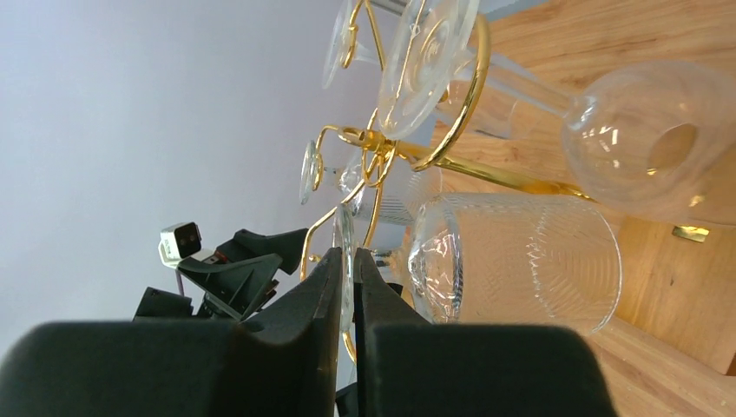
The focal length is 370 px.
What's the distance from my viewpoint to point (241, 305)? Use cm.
approx. 43.2 cm

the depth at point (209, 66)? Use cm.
approx. 73.2 cm

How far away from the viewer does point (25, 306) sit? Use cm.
approx. 73.7 cm

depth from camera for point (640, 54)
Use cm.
approx. 41.7 cm

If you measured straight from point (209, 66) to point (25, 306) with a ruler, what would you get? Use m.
approx. 0.602 m

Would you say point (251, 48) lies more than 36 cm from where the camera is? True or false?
true

